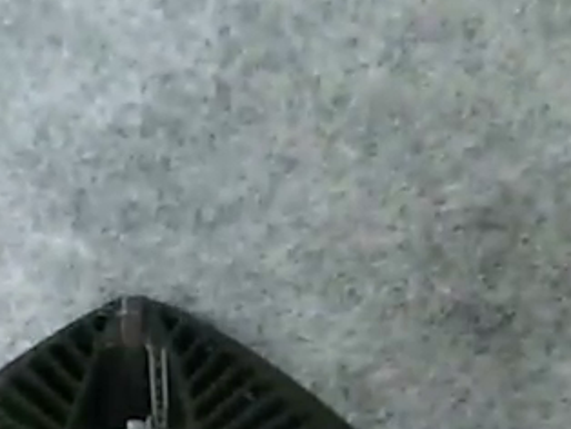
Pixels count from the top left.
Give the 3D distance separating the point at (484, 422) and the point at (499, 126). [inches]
About 1.8 inches.
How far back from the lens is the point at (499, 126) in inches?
About 4.6 inches.
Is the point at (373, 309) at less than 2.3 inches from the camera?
No.
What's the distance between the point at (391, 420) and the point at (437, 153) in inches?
About 1.7 inches.
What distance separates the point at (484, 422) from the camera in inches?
About 5.2 inches.
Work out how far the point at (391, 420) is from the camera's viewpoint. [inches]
About 5.1 inches.
